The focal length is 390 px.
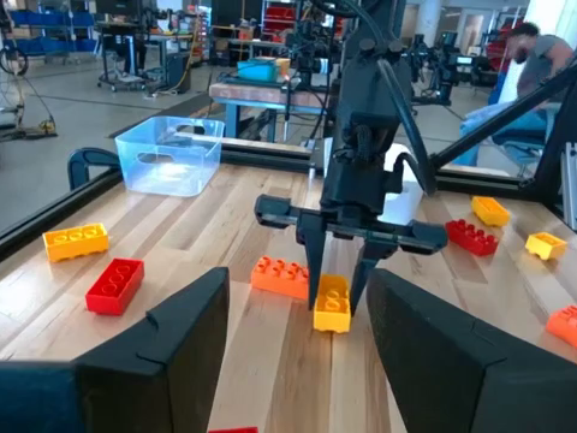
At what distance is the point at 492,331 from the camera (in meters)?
0.072

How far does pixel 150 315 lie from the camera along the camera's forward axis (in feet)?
0.240

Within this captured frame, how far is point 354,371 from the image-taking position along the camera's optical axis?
325 mm

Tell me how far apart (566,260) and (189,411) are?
60.6 centimetres

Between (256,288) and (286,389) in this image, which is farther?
(256,288)

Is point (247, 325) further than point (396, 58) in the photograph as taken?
Yes

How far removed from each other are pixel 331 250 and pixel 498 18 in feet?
14.291

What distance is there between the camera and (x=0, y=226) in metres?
2.020

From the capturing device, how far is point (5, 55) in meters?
3.719

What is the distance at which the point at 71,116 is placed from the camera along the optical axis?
3744 millimetres

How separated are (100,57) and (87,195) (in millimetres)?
5166

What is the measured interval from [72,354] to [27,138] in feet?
12.572

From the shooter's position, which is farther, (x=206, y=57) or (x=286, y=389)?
(x=206, y=57)

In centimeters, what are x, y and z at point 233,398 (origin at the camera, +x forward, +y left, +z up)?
(28.8, 4.1, -13.7)

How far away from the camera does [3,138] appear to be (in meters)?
3.299

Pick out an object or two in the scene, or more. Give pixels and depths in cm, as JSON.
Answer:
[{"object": "orange block", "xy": [279, 276], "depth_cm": 40.5}]

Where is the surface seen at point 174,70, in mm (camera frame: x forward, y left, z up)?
(4460, 1323, 1695)

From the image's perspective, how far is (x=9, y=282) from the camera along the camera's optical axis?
14.98 inches
